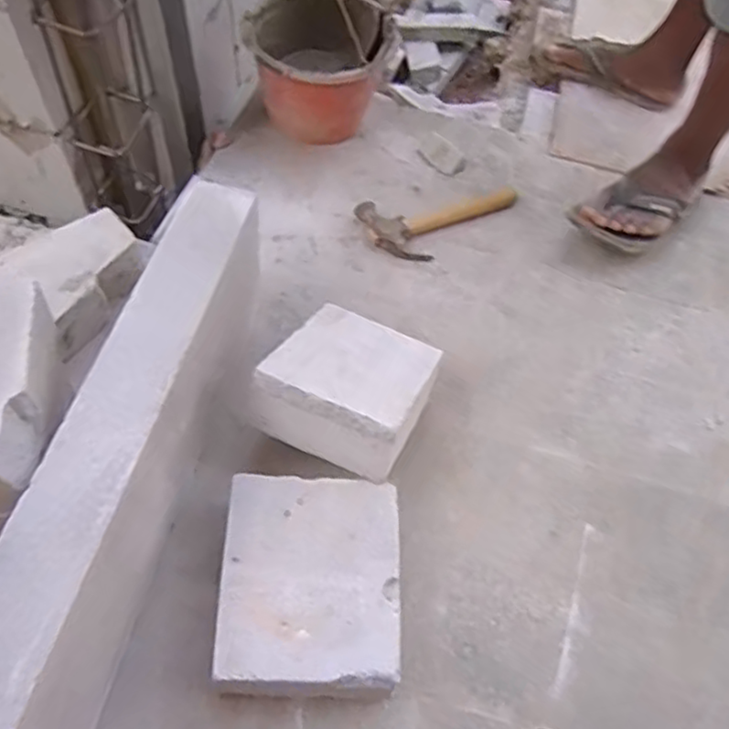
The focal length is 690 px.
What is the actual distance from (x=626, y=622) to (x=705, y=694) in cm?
9.3

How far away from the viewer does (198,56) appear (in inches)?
42.89

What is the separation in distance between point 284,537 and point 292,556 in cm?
2.0

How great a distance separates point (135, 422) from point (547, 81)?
1061mm

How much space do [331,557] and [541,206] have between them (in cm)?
66.2

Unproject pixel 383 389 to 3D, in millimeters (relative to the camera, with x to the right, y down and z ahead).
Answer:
(20, 26, 716)

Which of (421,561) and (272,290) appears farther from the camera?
(272,290)

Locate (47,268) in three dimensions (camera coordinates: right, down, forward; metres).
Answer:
(-0.384, -0.116, 0.818)

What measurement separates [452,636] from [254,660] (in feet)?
0.70

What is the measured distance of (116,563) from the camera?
570 millimetres

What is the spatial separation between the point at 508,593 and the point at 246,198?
50.4 centimetres

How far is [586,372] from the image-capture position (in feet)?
2.99

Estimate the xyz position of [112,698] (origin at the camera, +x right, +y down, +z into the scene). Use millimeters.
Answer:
(-229, 304, 618)

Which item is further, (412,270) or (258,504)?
(412,270)

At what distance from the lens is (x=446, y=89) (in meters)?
1.65

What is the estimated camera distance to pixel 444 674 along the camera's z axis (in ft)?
2.21

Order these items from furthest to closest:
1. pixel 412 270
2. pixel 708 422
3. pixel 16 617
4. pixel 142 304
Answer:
pixel 412 270 → pixel 708 422 → pixel 142 304 → pixel 16 617

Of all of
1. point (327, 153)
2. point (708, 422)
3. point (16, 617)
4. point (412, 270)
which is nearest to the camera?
point (16, 617)

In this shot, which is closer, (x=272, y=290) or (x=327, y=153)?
(x=272, y=290)

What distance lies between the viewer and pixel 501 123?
1.21 m

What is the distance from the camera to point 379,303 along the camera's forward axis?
945 millimetres

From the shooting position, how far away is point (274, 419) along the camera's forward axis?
2.261 feet

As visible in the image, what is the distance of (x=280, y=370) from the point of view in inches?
27.06
